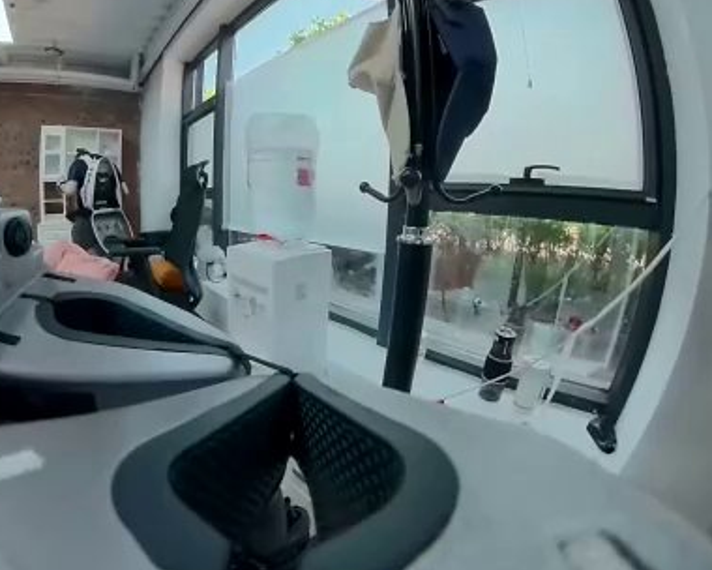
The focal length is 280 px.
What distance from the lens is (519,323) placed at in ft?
3.408

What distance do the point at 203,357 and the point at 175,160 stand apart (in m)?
3.215

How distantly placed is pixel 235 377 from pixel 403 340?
0.362m

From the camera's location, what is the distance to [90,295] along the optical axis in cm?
9.3

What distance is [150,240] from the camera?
1533 mm

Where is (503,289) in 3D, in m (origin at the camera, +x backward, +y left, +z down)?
(-1.052, -0.554, 0.029)

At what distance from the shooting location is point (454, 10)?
0.910 feet

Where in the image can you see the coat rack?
[409,194]

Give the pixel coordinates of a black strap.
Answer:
(259, 569)

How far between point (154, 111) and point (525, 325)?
11.815 feet

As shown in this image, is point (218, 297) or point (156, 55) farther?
point (156, 55)

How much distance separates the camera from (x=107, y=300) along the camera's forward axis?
9.7cm

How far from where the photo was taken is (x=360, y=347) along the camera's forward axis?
4.143 feet

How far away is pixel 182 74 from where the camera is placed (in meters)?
2.106

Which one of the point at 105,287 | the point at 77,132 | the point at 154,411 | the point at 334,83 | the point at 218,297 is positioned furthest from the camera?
the point at 77,132

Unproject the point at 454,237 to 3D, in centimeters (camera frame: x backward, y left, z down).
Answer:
(-111.1, -39.3, -18.0)

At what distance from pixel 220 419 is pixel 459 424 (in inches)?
2.59

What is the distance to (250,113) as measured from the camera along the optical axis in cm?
166.1

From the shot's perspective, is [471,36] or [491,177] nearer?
[471,36]
